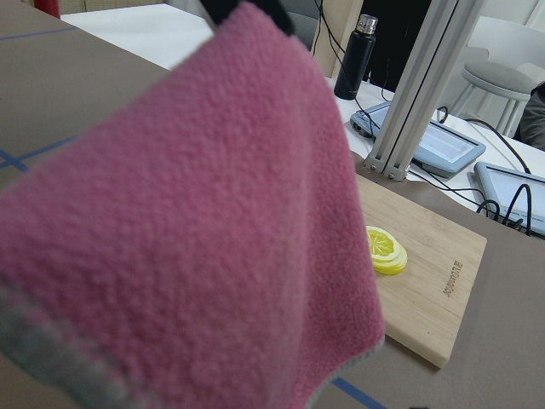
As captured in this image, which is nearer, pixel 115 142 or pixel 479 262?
pixel 115 142

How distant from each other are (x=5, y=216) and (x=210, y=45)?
2.51 inches

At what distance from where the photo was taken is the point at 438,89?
553 mm

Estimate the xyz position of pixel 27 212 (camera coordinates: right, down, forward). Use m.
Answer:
(-0.051, 0.002, 0.082)

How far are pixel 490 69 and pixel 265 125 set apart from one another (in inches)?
85.70

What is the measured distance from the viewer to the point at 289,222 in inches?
4.57

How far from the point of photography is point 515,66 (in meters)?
1.961

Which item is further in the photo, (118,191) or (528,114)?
(528,114)

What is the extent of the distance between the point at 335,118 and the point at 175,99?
0.055 meters

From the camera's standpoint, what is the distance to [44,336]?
7.9 centimetres

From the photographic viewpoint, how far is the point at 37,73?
716 mm

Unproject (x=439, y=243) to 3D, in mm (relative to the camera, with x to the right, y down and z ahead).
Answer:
(221, 53, 525)

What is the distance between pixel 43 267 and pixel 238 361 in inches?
2.13

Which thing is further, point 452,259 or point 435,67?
point 435,67

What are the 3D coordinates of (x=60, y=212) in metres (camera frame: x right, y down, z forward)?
(-0.045, 0.002, 0.083)

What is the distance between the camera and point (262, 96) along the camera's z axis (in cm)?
10.7

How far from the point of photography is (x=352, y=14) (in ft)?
3.913

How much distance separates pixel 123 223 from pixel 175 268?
0.051ft

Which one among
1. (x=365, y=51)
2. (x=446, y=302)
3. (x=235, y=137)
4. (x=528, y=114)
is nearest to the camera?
(x=235, y=137)

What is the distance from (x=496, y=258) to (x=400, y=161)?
7.79 inches

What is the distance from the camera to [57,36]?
2.861 feet

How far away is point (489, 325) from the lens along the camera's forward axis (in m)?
0.448

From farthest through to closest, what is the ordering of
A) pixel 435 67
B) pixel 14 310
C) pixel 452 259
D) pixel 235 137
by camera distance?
pixel 435 67
pixel 452 259
pixel 235 137
pixel 14 310
